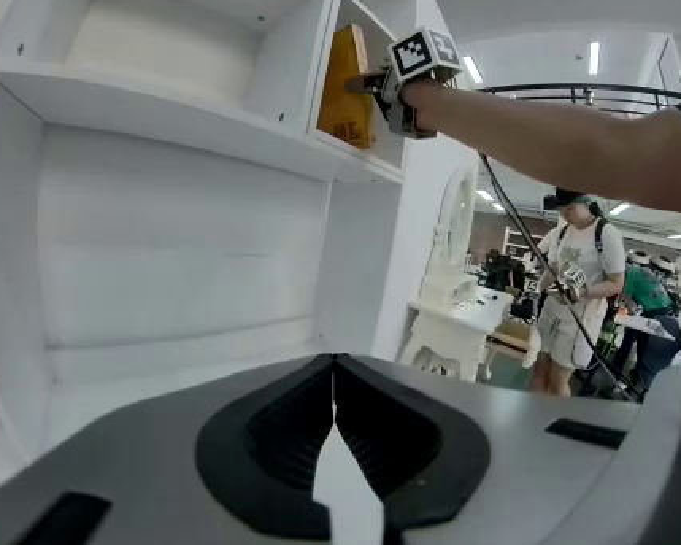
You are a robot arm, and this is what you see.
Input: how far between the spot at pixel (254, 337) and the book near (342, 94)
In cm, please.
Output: 62.3 centimetres
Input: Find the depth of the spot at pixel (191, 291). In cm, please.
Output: 48.6 centimetres
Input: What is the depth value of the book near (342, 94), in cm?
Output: 38.8 centimetres
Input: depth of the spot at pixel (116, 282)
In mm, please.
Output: 370 millimetres
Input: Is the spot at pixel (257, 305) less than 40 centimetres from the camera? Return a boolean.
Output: False
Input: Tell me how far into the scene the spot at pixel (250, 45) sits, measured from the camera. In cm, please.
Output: 38.2 centimetres
